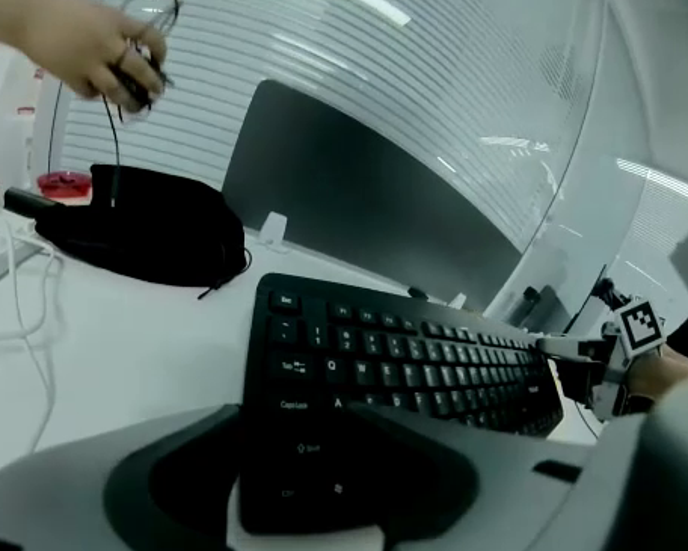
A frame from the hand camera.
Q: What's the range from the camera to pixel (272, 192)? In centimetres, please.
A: 34.9 centimetres
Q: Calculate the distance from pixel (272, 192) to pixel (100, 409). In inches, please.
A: 13.9 inches
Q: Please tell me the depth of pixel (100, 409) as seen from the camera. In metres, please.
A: 0.070 metres
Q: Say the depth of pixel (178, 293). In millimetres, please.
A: 181 millimetres
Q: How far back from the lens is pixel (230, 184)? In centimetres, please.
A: 31.9 centimetres
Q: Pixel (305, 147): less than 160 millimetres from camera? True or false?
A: false
